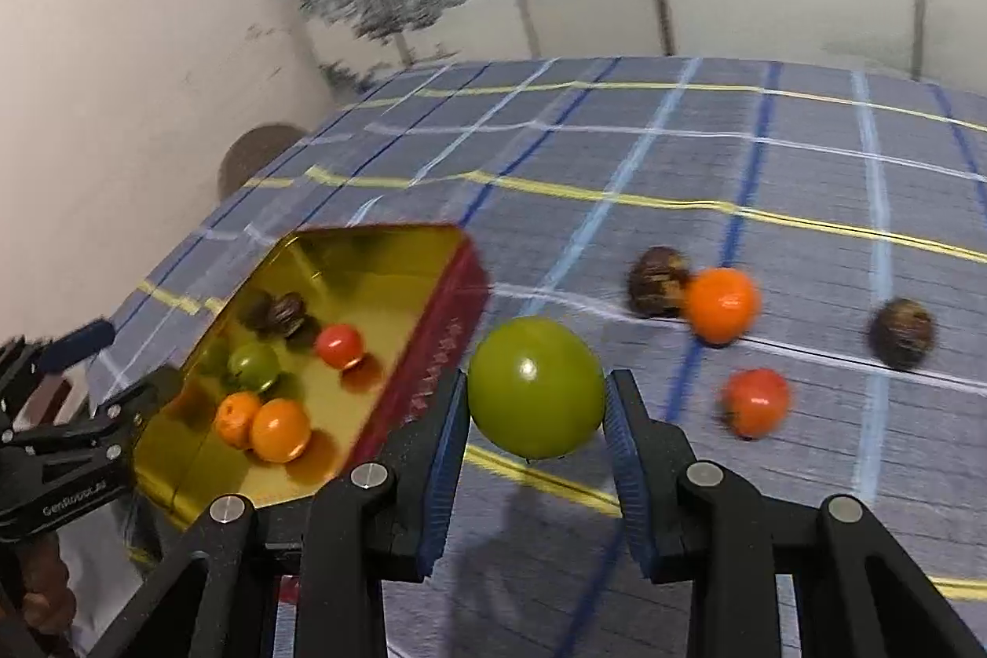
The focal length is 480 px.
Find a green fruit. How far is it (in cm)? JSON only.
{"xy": [535, 384], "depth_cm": 10.8}
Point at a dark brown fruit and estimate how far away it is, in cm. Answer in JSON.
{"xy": [901, 330], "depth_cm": 18.9}
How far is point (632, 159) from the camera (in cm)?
40.1
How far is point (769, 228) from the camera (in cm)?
29.9
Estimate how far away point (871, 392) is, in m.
0.19
